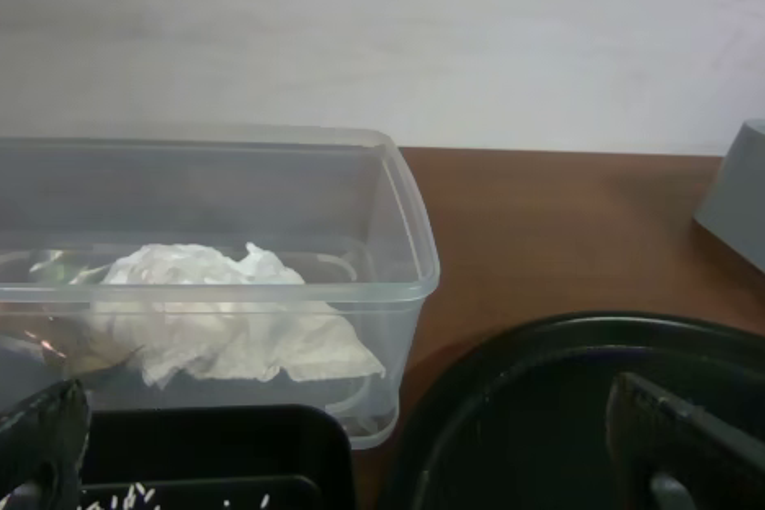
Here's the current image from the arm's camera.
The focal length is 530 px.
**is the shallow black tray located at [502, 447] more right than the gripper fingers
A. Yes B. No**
A

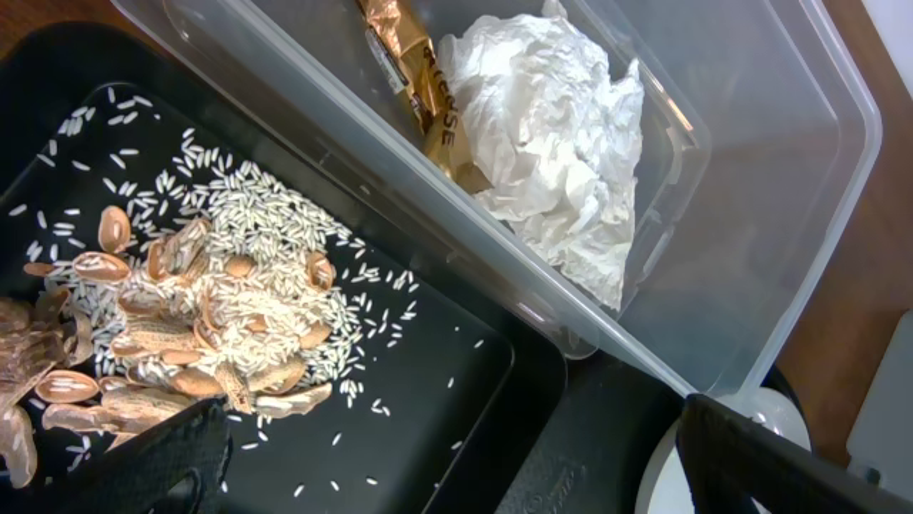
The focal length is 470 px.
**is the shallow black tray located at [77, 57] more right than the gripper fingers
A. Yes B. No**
B

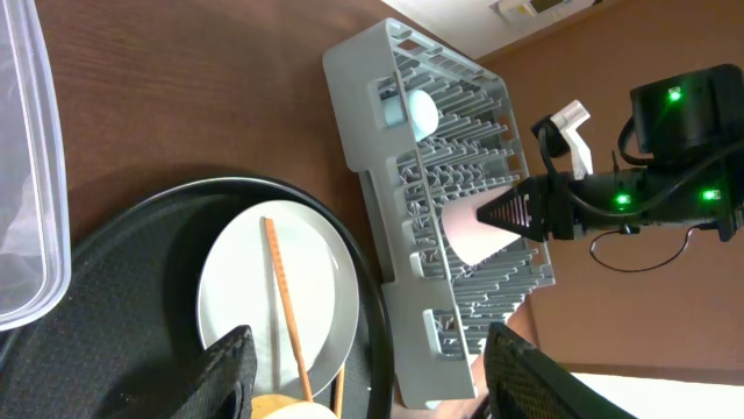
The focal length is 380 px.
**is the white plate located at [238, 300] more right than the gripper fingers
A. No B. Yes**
A

